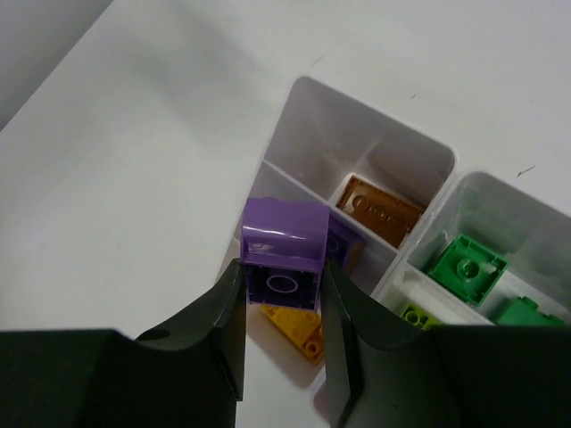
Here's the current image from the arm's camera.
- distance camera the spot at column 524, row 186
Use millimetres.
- Around 251 mm.
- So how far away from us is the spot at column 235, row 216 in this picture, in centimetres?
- The camera is 33.0 cm from the spot at column 235, row 216.
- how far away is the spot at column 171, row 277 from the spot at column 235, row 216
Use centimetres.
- Around 8.7 cm.
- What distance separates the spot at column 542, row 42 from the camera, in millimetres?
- The depth is 270 mm.
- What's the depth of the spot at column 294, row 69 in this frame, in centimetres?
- The camera is 34.9 cm from the spot at column 294, row 69.
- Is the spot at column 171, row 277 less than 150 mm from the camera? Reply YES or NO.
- NO
